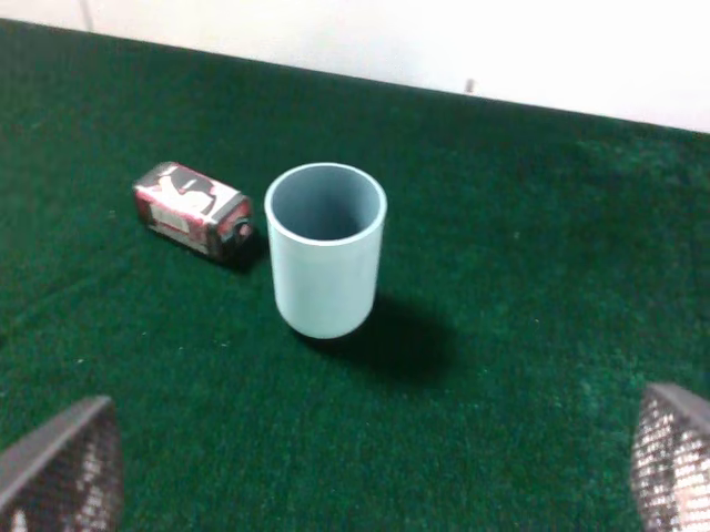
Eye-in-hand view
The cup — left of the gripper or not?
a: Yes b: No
a
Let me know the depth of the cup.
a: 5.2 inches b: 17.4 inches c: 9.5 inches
b
